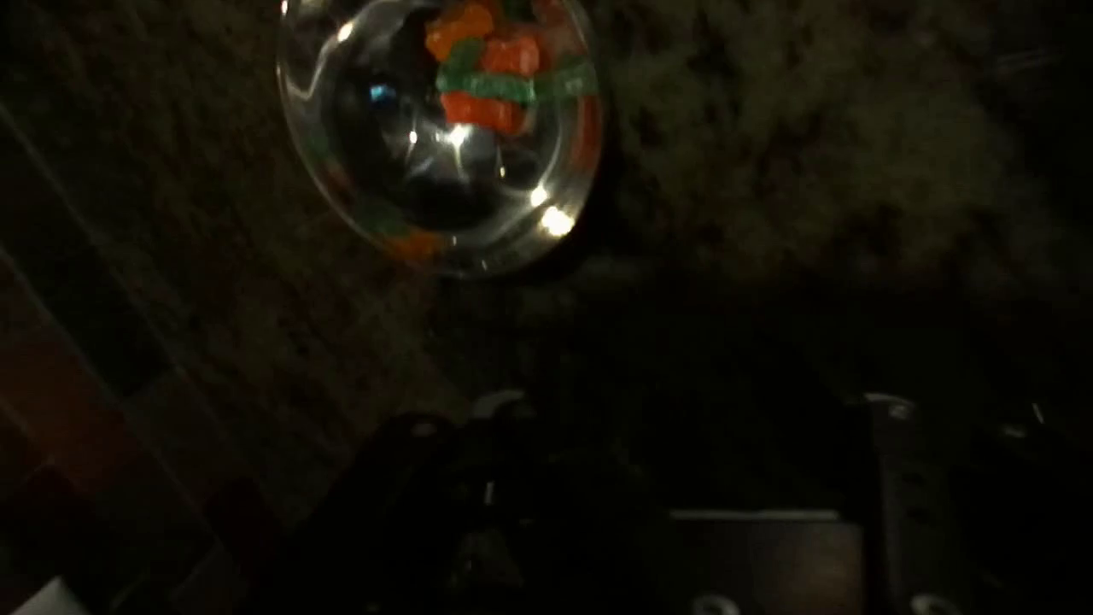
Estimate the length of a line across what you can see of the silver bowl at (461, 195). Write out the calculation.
Actual size ≈ 14.3 cm
Edge pixels: (279, 37), (573, 225)
Size in pixels = sqrt((573 - 279)^2 + (225 - 37)^2) = 349 px
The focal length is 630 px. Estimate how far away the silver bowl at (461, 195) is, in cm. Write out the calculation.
Depth = focal length * actual size / size in pixels = 630 * 14.3 / 349 = 25.8 cm
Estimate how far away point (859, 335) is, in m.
0.250
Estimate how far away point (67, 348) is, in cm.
38.5
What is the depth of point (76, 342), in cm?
38.8
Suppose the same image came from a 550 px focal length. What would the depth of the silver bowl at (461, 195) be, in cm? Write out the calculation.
Depth = focal length * actual size / size in pixels = 550 * 14.3 / 349 = 22.5 cm
